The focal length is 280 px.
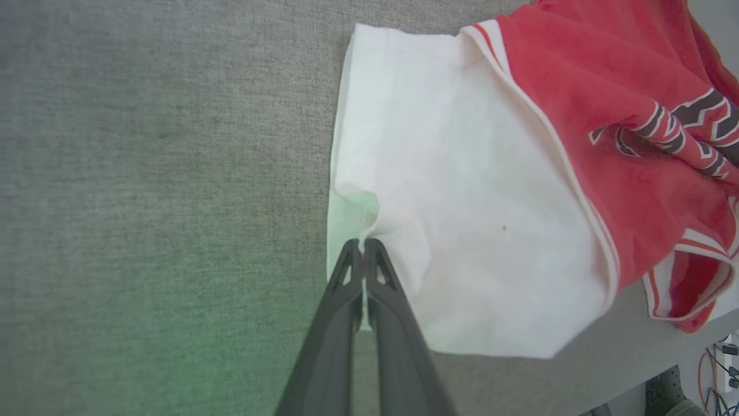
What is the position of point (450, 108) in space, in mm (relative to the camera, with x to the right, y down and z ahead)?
(38, -42, 132)

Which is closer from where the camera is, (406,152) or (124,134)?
(124,134)

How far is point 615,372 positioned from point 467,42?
24.3 cm

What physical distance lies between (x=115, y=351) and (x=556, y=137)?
21.2 centimetres

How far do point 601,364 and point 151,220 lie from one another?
27.0cm

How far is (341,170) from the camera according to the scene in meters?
0.12

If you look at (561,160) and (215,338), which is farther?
(561,160)

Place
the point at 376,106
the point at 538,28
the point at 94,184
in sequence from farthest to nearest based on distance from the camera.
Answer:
the point at 538,28, the point at 376,106, the point at 94,184

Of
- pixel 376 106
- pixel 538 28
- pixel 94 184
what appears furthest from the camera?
pixel 538 28

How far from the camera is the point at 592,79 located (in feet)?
0.54

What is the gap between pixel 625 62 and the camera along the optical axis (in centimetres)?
17.4

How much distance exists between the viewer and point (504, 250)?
142 millimetres

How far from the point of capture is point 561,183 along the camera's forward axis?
0.15 meters

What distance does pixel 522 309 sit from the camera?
149 millimetres

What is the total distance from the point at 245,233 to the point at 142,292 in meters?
0.04

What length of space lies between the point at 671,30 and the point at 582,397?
0.28 m

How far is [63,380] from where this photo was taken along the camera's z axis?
0.09 metres

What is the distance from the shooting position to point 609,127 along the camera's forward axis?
0.17 m

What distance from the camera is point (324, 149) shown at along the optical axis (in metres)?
0.11

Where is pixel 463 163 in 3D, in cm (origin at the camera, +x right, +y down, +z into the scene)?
(4.4, -1.7, 13.0)

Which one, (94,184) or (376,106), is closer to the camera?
(94,184)

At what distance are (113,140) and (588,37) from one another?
24.6cm

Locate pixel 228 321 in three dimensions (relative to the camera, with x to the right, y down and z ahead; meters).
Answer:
(-0.051, 0.045, 0.103)
